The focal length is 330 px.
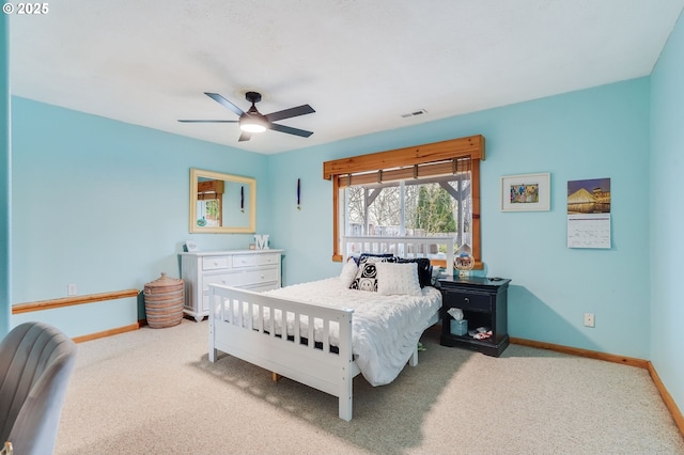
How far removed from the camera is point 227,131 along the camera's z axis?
430cm

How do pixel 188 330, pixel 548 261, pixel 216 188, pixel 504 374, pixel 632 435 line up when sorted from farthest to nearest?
pixel 216 188
pixel 188 330
pixel 548 261
pixel 504 374
pixel 632 435

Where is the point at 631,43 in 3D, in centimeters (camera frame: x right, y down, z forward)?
(202, -129, 230)

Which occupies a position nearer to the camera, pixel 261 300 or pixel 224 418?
pixel 224 418

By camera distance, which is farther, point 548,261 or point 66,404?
point 548,261

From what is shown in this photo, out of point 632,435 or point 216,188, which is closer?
point 632,435

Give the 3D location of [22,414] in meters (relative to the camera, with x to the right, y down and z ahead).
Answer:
(-0.85, 0.50, 0.88)

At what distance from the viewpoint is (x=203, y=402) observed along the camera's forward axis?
226 cm

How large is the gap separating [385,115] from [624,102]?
218 centimetres

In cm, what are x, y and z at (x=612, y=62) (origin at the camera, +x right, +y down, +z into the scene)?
(212, -129, 257)

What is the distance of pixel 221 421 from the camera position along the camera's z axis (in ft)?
6.68

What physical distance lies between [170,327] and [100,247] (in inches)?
47.7

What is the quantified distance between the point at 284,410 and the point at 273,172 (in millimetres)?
4098

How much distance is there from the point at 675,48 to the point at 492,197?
1744 millimetres

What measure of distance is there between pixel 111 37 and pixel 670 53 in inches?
148

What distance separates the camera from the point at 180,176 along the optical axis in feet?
14.6

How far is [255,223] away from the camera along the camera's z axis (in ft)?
17.7

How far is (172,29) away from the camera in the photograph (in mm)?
2109

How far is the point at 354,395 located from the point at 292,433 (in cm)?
58

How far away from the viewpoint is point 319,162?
197 inches

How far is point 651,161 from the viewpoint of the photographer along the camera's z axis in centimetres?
273

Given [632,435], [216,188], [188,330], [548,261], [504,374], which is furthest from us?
[216,188]

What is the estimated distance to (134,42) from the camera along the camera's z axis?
89.0 inches
